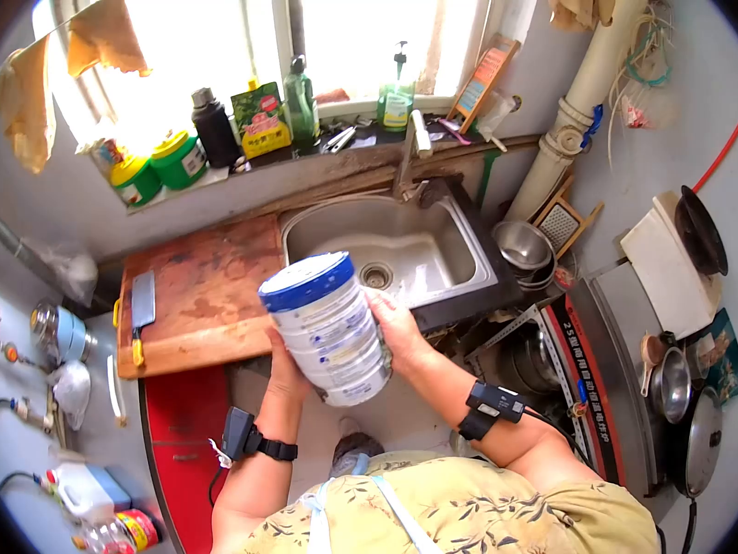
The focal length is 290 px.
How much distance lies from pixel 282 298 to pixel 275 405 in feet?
0.512

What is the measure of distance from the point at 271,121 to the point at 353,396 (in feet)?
2.133

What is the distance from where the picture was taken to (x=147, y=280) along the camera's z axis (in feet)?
2.043

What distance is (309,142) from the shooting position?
2.282 ft

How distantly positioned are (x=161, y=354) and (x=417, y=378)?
0.624 metres

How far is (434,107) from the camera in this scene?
30.67 inches

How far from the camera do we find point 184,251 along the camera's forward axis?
703mm

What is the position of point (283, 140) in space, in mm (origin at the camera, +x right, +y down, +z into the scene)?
(-231, -364, 675)

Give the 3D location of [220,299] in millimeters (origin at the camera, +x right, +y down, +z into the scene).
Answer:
(-376, 58, 648)

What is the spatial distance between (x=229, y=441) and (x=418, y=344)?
0.277 m

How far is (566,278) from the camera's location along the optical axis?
91.4cm

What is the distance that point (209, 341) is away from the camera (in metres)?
0.587

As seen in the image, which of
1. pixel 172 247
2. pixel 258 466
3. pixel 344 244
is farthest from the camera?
pixel 344 244

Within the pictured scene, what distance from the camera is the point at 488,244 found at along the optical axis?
79.3cm

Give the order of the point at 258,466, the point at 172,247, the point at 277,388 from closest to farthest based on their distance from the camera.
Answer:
the point at 258,466 → the point at 277,388 → the point at 172,247

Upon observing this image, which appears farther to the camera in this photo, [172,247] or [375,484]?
[172,247]

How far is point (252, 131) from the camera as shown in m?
0.613

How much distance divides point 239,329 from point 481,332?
1049mm

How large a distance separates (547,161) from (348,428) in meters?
1.414

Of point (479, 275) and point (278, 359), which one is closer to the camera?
point (278, 359)

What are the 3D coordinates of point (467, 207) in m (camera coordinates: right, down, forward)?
(0.340, -0.243, 0.924)

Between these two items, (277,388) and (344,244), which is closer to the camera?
(277,388)

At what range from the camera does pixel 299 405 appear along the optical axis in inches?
14.75
